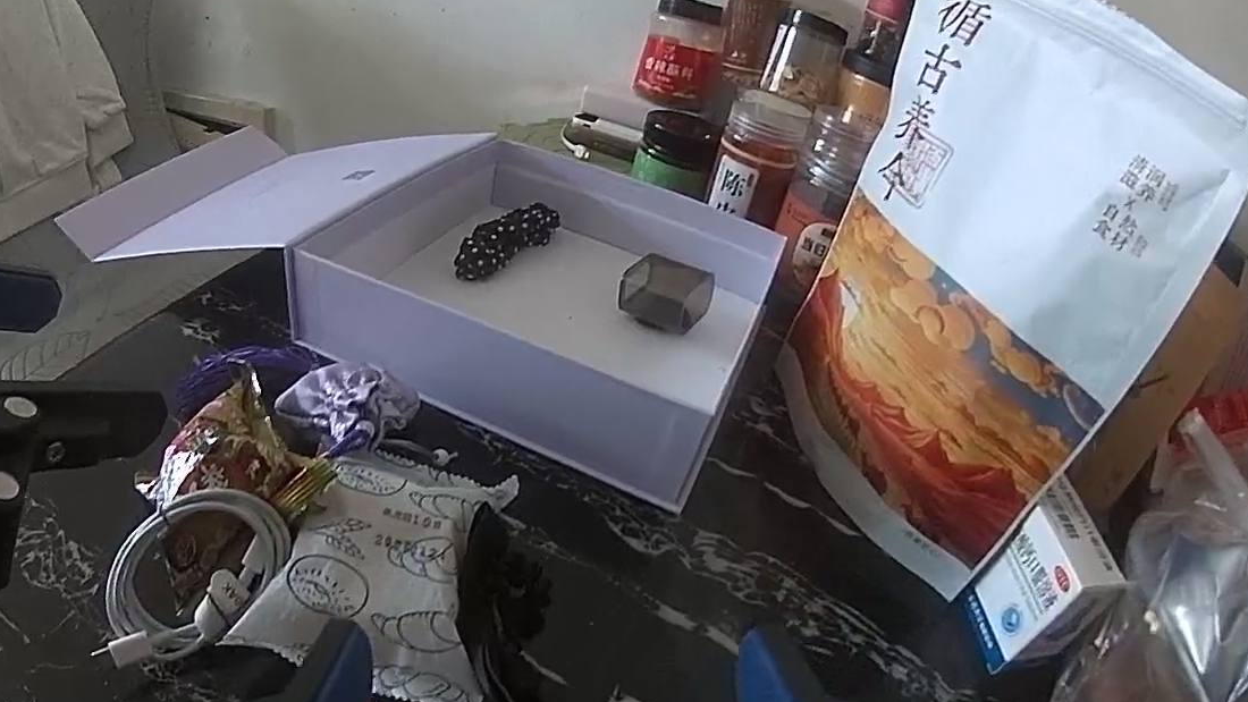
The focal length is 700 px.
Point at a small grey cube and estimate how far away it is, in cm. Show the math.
Pixel: (664, 294)
Edge pixels: (620, 279), (707, 310)
Apparent span = sqrt((707 - 620)^2 + (310 - 279)^2) = 92 px
Physical span: about 5.7 cm
Distance = focal length * physical span / apparent span = 700 * 5.7 / 92 = 43.4 cm
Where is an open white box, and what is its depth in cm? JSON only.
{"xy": [557, 389], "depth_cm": 30.9}
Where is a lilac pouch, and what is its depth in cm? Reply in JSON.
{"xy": [347, 402], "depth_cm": 26.6}
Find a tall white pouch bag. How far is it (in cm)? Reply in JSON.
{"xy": [1033, 263], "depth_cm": 22.9}
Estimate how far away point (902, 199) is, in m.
0.289
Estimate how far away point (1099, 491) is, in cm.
33.9
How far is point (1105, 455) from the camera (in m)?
0.321
